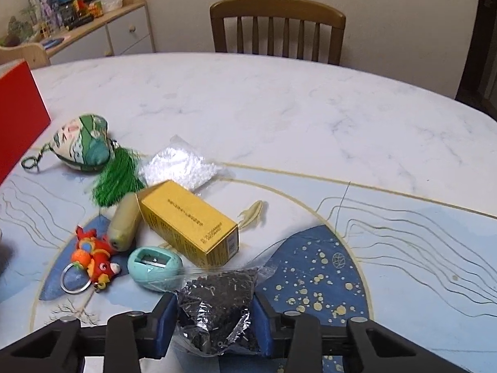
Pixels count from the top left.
Q: Does the olive cylinder near (125,224) fit in 40 mm of space side to side? Reply YES or NO.
A: YES
